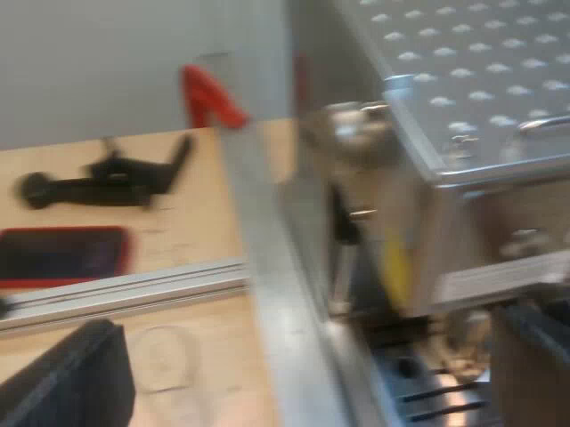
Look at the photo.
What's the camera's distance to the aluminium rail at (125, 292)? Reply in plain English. Looks like 20.5 inches.
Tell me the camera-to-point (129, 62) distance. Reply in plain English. Around 26.7 inches.
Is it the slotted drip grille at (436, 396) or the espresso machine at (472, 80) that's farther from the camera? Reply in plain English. I'd go with the slotted drip grille.
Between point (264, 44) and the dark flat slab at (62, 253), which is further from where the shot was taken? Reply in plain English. Looks like point (264, 44).
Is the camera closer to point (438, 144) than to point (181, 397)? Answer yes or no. Yes.
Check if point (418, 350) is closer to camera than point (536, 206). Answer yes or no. No.
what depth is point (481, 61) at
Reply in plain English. Somewhere near 9.9 inches.
